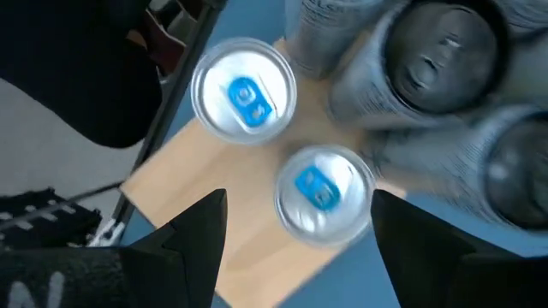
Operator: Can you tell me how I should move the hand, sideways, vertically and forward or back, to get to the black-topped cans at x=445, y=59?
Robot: Right by 2 inches / up by 2 inches / forward by 1 inch
